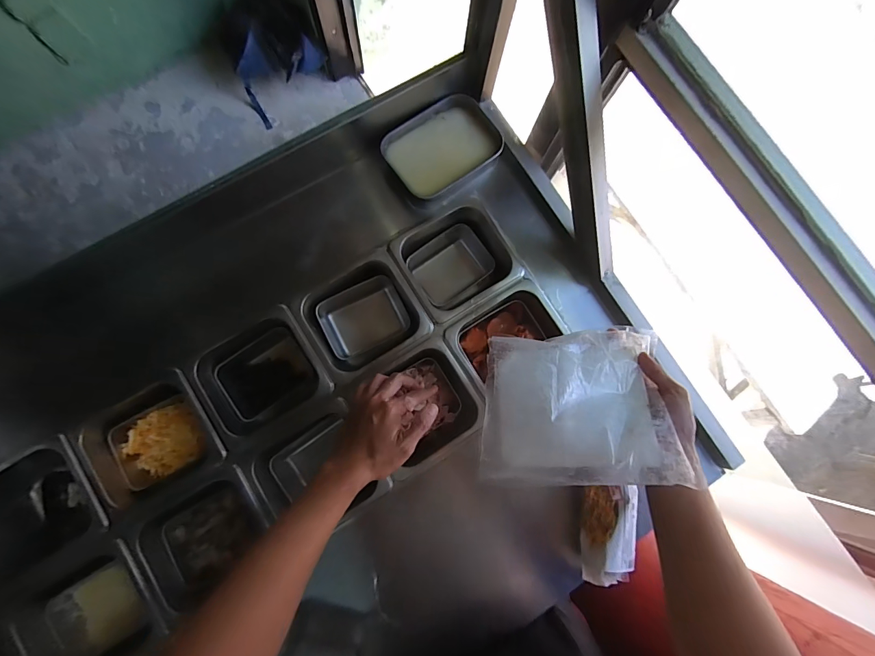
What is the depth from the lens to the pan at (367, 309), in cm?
65.5
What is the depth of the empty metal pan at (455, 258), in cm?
68.1
